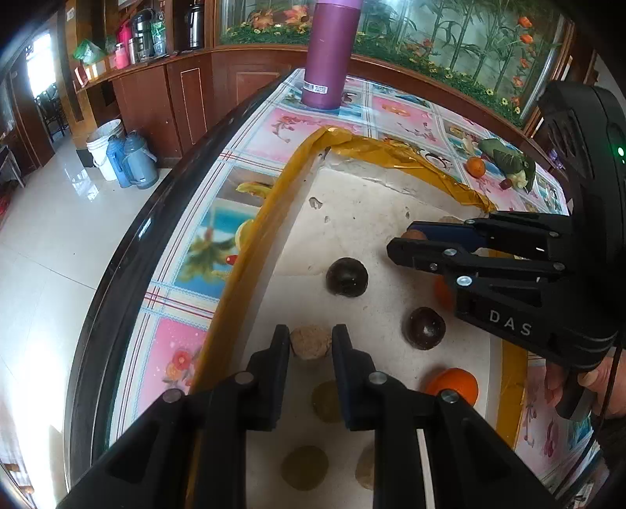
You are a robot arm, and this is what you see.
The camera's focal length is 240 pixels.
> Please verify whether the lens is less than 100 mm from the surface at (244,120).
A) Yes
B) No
B) No
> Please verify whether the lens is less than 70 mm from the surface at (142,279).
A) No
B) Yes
A) No
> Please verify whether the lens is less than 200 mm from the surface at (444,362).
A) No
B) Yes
B) Yes
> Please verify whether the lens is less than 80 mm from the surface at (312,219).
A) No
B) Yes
A) No
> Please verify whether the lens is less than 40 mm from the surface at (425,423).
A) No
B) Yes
A) No
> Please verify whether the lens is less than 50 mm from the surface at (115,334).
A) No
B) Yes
A) No
